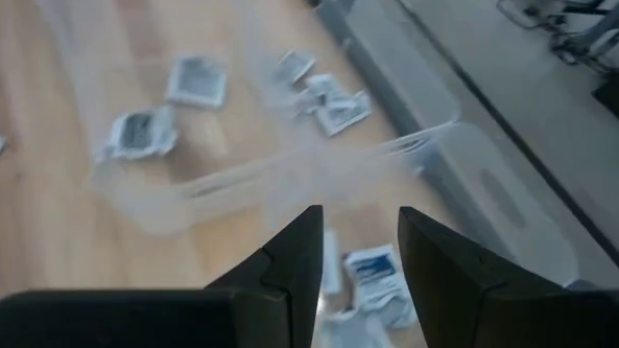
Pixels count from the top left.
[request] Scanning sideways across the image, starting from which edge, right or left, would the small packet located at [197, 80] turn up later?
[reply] right
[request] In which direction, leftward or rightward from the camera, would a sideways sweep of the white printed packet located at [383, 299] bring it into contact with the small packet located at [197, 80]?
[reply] leftward
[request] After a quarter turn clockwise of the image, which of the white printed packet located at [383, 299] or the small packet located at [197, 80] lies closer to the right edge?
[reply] the small packet
